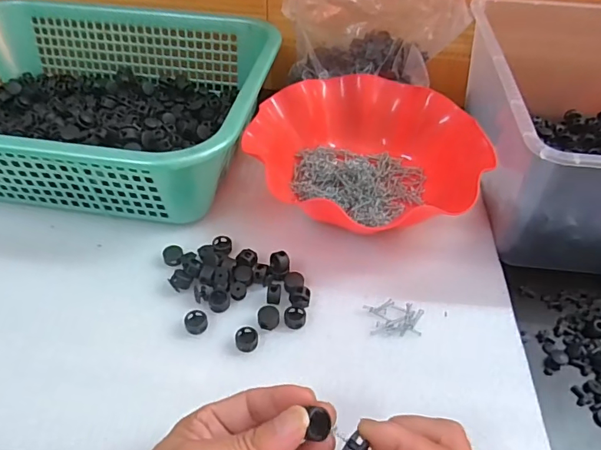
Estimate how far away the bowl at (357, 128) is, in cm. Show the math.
Edge pixels: (242, 134), (480, 189)
Real span ≈ 24.6 cm
Span in pixels = sqrt((480 - 242)^2 + (189 - 134)^2) = 244 px
Focal length ≈ 470 px
Depth = focal length * real span / span in pixels = 470 * 24.6 / 244 = 47.4 cm
